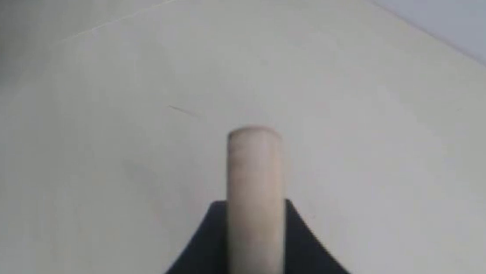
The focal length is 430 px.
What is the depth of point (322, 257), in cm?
9.0
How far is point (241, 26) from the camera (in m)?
0.74
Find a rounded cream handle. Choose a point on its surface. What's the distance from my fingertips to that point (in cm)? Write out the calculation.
Where the fingertips would meet: pixel (249, 234), depth ≈ 12.0 cm
Rounded cream handle: pixel (255, 173), depth ≈ 8.5 cm
Ahead = object depth - fingertip depth = 8.5 - 12.0 = -3.5 cm
Right of the fingertips ≈ 0.1 cm
Down from the fingertips ≈ -2.2 cm
Total distance = √(ahead² + right² + down²) = √((-3.5)² + 0.1² + (-2.2)²) = 4.1 cm
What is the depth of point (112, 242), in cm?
44.4
